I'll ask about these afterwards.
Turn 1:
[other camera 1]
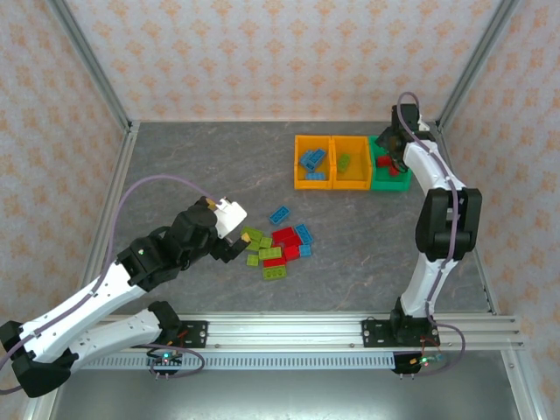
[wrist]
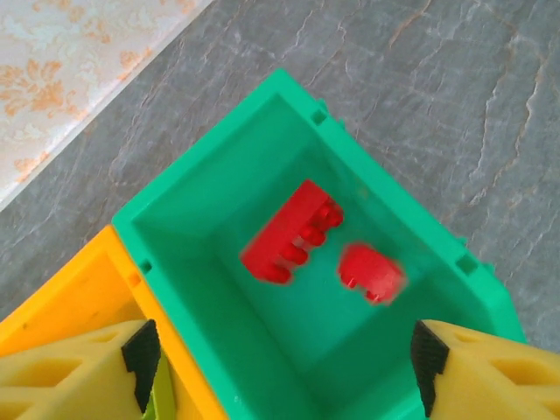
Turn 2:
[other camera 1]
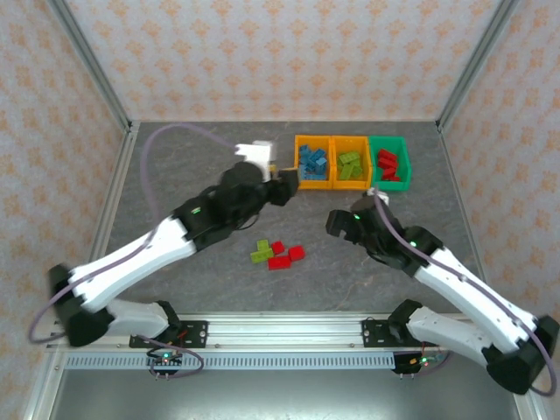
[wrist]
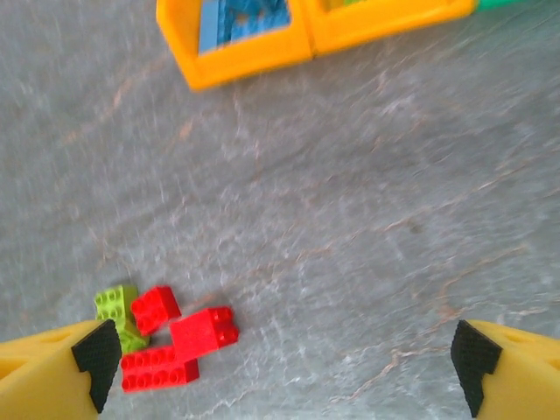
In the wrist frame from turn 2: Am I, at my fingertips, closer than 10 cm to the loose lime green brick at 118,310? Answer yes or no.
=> no
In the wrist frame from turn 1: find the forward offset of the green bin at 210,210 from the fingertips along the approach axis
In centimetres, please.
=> 12.6 cm or so.
